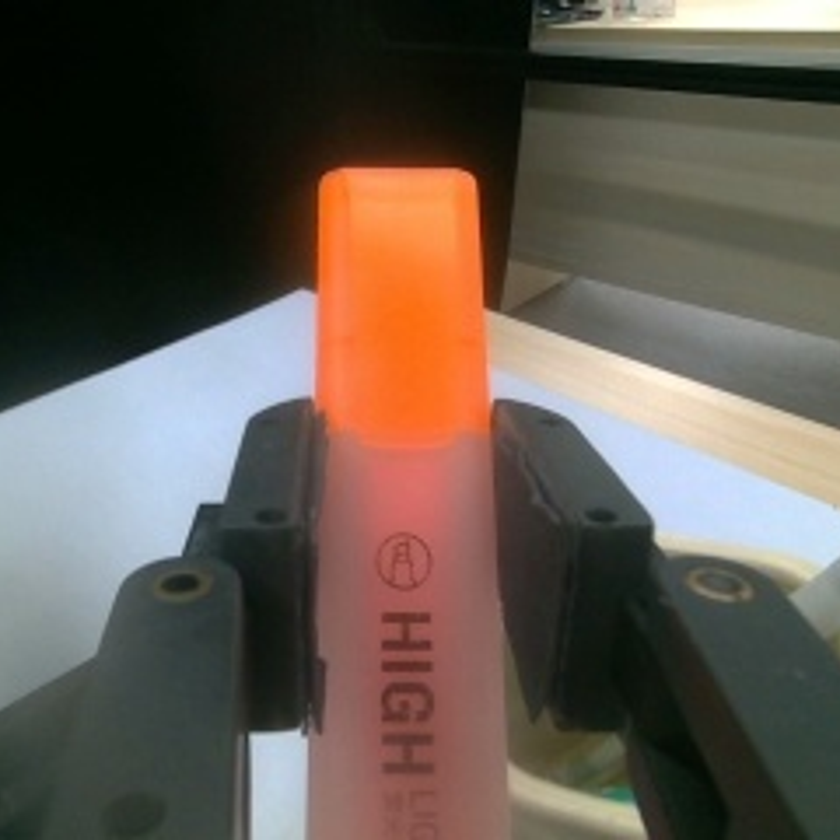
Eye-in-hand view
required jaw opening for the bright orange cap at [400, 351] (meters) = 0.02
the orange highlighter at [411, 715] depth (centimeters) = 7
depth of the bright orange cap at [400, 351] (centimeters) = 8
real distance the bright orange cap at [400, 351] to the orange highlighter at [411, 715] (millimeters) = 38
